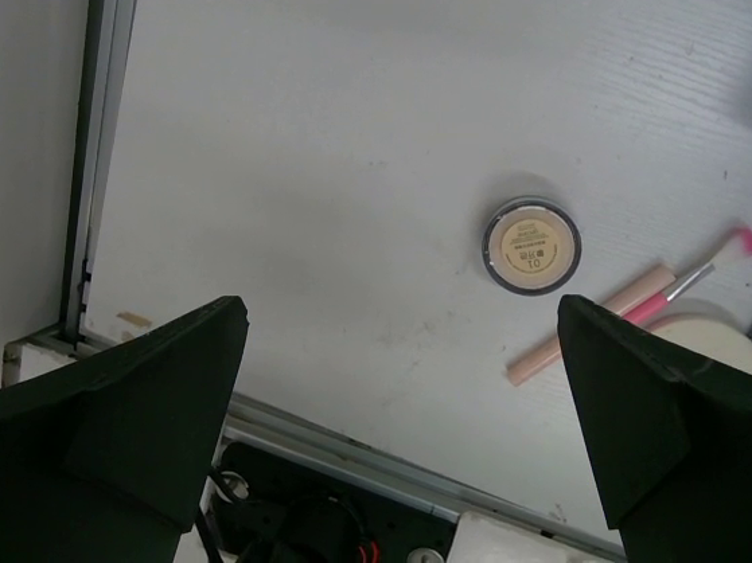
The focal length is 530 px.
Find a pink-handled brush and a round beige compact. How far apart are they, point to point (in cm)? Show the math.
Pink-handled brush: pixel (741, 243), depth ≈ 32.8 cm
Round beige compact: pixel (532, 243), depth ≈ 33.0 cm
Gap in the image plane ≈ 13.2 cm
Depth gap = 33.0 - 32.8 = 0.2 cm
Straight-line distance = √(gap in the image plane² + depth gap²) = √(13.2² + 0.2²) = 13.2 cm
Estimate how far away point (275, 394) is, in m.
0.418
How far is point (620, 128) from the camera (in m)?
0.331
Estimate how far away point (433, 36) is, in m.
0.341
